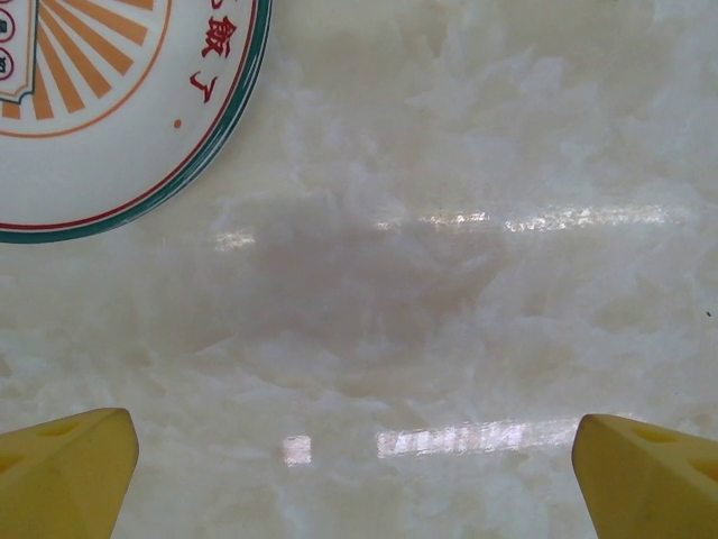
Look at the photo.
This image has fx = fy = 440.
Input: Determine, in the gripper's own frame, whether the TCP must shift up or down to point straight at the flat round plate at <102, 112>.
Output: up
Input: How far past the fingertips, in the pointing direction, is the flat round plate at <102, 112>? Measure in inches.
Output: 4.8
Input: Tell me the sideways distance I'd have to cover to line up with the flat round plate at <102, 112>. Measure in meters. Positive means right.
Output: -0.105
